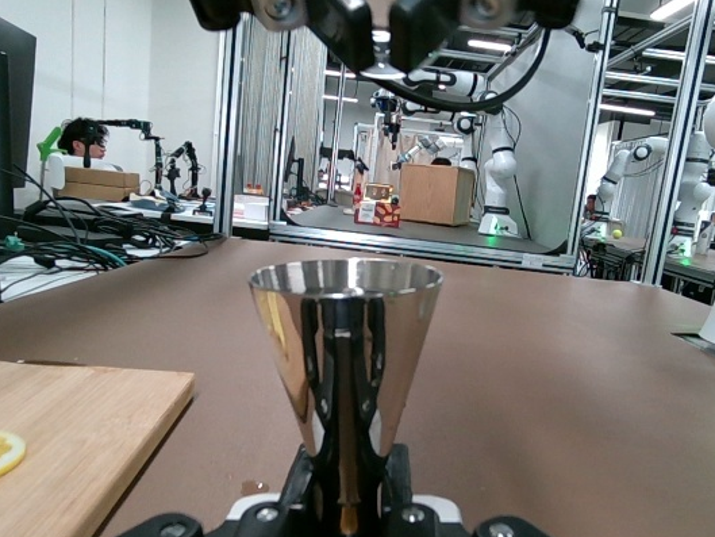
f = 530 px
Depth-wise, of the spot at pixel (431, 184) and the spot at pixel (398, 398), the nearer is the spot at pixel (398, 398).
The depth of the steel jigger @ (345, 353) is 11 centimeters.
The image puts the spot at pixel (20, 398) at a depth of 35 centimeters.
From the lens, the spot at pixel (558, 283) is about 127 centimeters away.
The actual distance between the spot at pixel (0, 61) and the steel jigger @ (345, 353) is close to 104 centimeters.
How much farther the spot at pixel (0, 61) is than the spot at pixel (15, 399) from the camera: 55 centimeters.
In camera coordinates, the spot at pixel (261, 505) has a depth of 12 centimeters.
